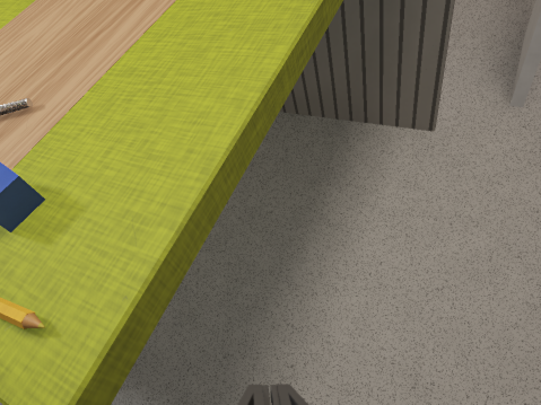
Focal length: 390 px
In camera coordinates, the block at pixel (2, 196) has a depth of 9 inches.
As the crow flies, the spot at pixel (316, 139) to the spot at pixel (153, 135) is 49 inches.
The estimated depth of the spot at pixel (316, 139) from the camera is 58 inches.
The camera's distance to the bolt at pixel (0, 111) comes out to 12 inches.
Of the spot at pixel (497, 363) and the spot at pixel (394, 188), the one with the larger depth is the spot at pixel (394, 188).
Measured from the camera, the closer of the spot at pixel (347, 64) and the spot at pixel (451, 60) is the spot at pixel (347, 64).
